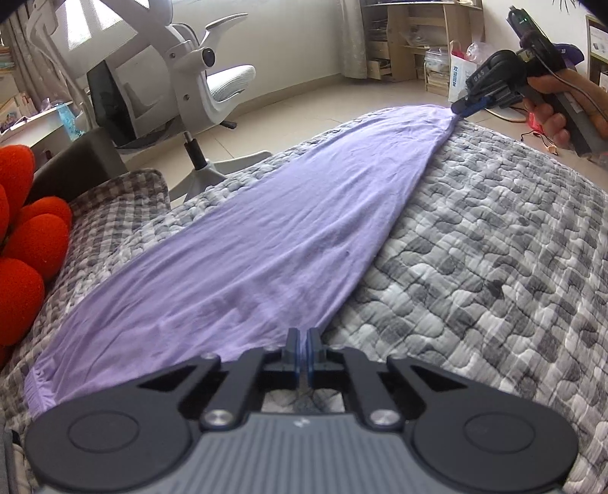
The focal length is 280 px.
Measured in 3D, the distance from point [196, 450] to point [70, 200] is 0.66 m.
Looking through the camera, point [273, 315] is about 0.19 m away.
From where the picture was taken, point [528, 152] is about 0.26 m away.
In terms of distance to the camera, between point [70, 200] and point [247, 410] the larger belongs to point [70, 200].
